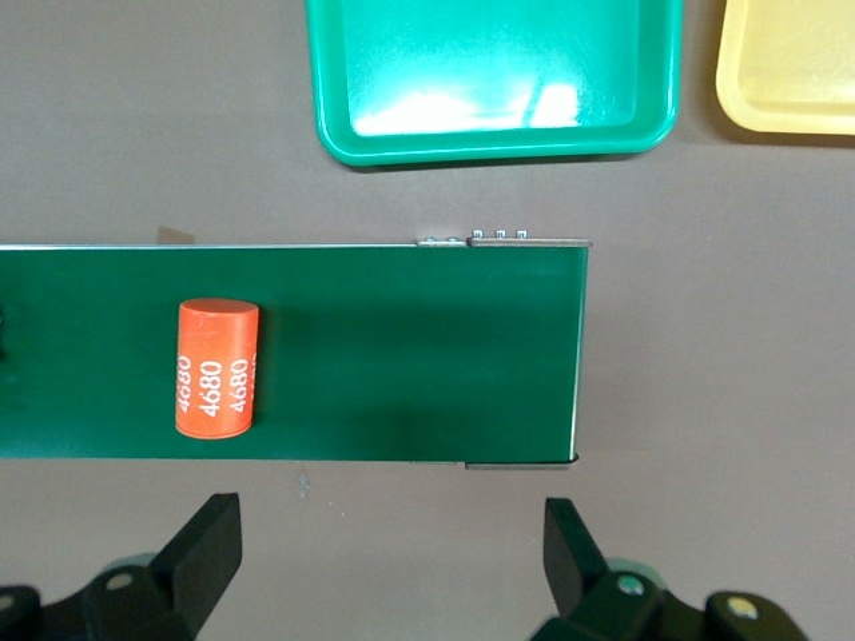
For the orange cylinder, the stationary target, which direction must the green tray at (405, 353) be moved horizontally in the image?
Left
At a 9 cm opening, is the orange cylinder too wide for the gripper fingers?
No
